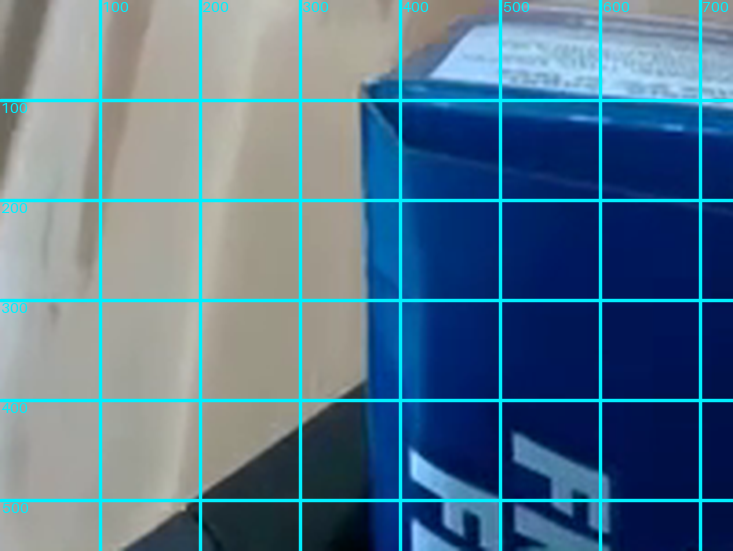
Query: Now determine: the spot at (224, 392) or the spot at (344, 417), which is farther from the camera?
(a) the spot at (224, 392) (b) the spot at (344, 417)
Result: a
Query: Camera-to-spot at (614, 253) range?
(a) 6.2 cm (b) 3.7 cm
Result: a
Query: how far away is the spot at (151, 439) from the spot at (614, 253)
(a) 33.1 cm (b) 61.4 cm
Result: a
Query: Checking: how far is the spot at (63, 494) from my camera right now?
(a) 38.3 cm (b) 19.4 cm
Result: a
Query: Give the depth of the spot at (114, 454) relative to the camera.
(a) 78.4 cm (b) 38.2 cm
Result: b
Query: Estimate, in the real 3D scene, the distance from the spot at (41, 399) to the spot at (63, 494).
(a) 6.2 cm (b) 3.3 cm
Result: b
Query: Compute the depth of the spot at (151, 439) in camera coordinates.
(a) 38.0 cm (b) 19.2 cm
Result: a
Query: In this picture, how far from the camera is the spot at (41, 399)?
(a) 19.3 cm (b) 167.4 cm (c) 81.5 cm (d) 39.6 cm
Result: d
